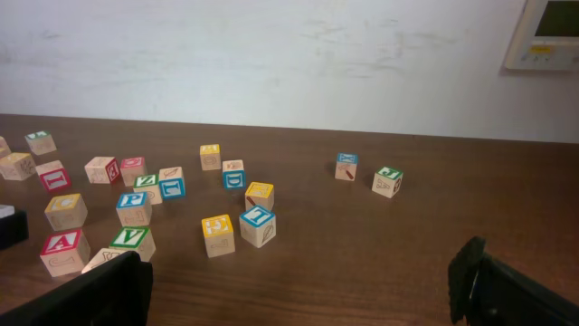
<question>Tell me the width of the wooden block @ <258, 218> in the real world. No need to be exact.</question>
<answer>4 cm</answer>
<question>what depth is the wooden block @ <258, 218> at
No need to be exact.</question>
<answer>33 cm</answer>
